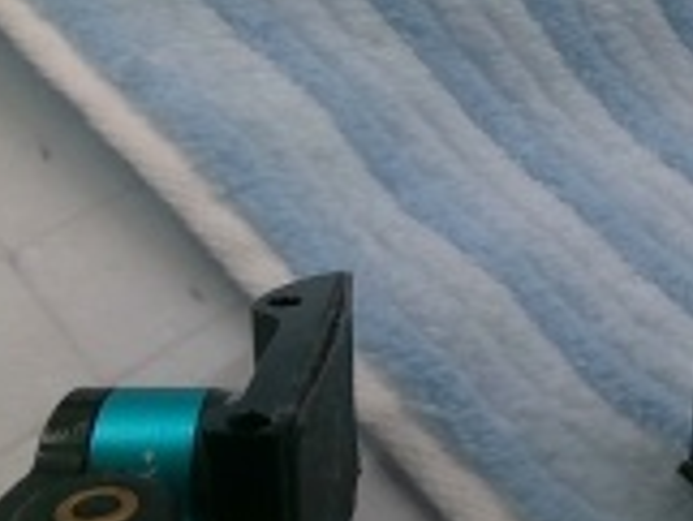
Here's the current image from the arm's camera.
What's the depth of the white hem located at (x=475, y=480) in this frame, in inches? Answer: around 4.4 in
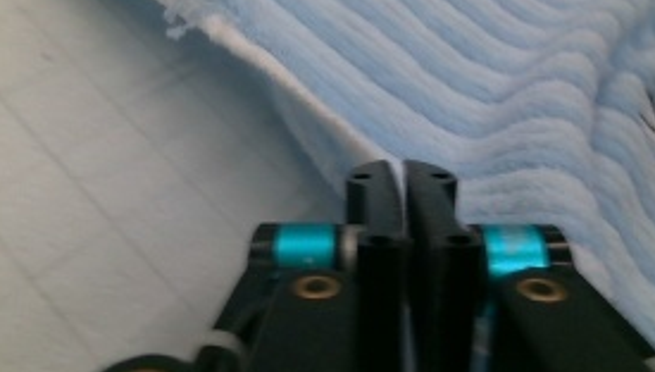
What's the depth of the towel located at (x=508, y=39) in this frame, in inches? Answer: around 6.8 in
